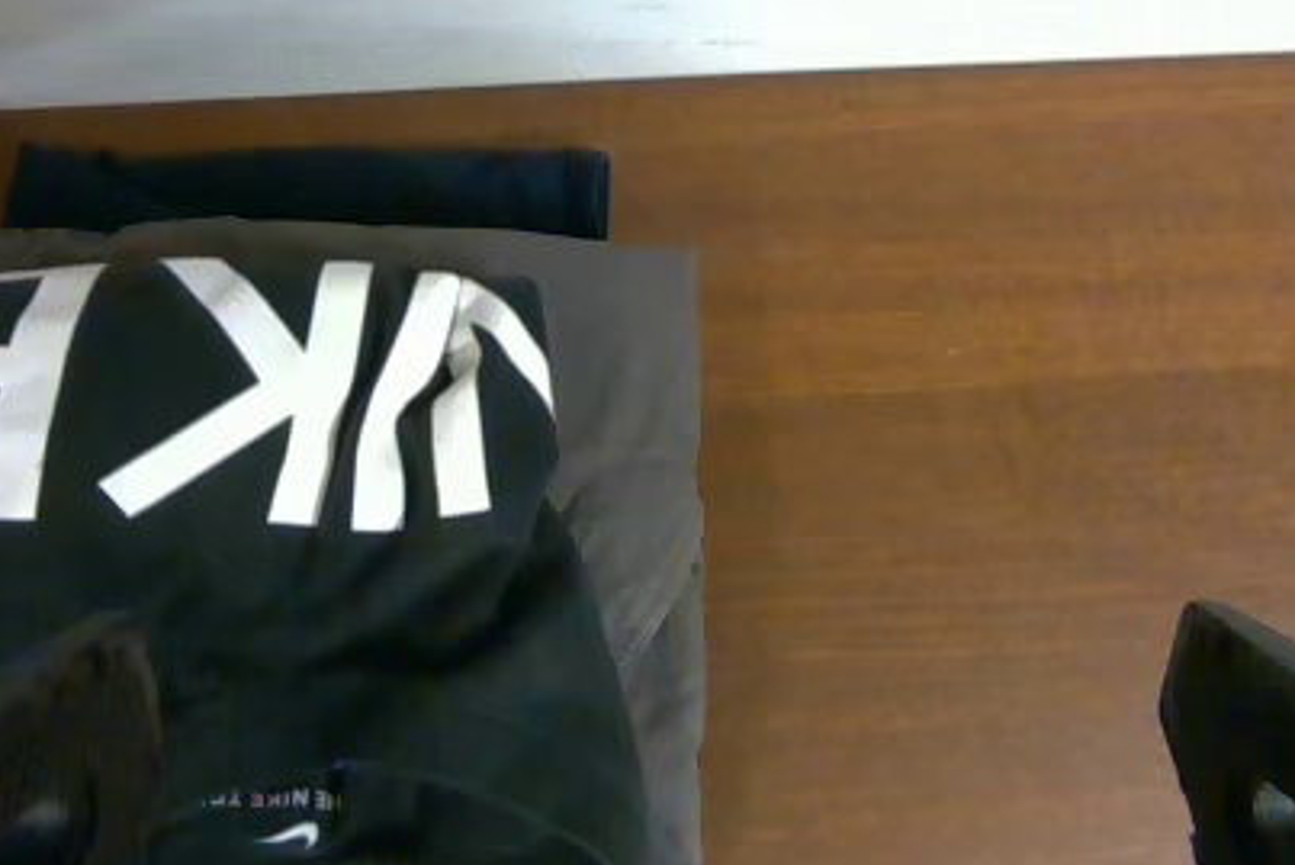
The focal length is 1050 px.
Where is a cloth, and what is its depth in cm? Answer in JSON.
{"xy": [531, 191], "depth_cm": 42.9}
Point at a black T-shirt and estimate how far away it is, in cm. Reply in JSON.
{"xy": [210, 448], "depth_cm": 28.4}
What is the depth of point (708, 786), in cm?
38.1
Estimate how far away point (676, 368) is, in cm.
36.0
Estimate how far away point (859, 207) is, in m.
0.46
